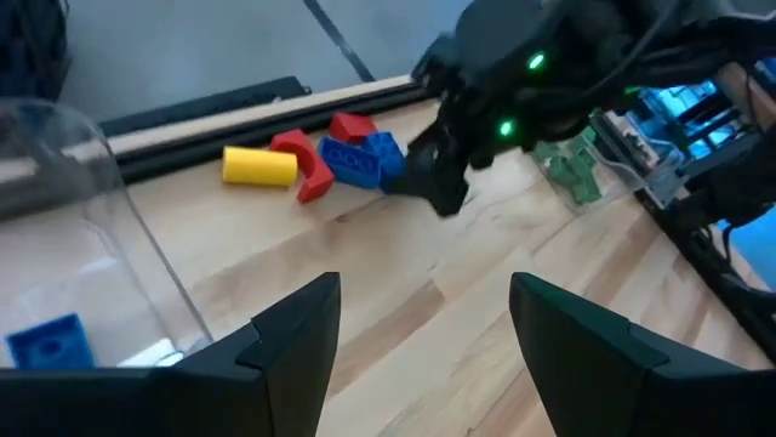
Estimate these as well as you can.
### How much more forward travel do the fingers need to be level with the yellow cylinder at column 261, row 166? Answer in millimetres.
The fingertips would draw level with the yellow cylinder at column 261, row 166 after a forward move of 238 mm.

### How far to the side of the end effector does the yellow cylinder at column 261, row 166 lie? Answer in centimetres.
The left/right gap between the gripper fingers and the yellow cylinder at column 261, row 166 measures 12.4 cm left.

